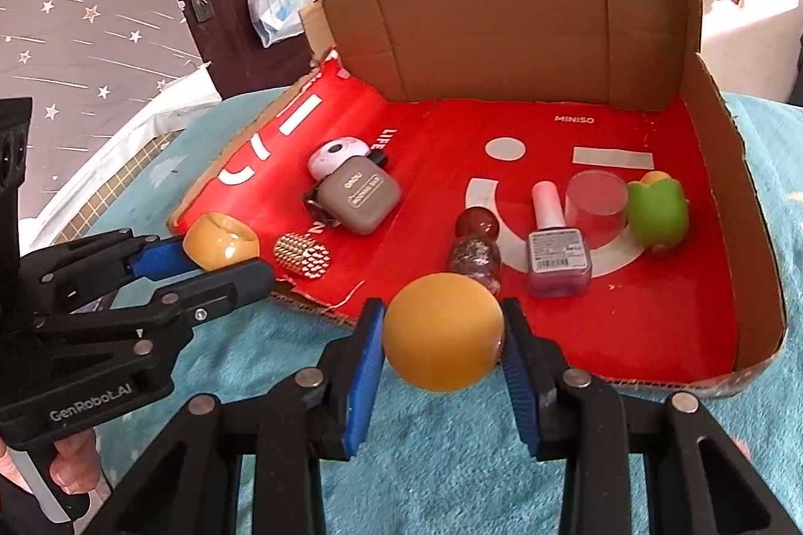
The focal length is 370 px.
**For a two-finger grasp, how wide is the grey case at pixel (358,199) in cm? Answer in a sentence.**
To fit around the grey case at pixel (358,199), the fingers should spread 4.9 cm.

**Looking at the amber half-shell dome at pixel (443,339), how wide is it in cm? Answer in a sentence.**
Measured across, the amber half-shell dome at pixel (443,339) comes to 3.6 cm.

**How far back from the lens is the grey case at pixel (358,199) in cm? Answer in a sentence.**
From where the picture was taken, the grey case at pixel (358,199) is about 24.7 cm away.

**What distance is there between the studded block at pixel (303,257) and the green toy at pixel (658,211) in cm? Answer in a sentence.**
Going straight from the studded block at pixel (303,257) to the green toy at pixel (658,211) covers 21.5 cm.

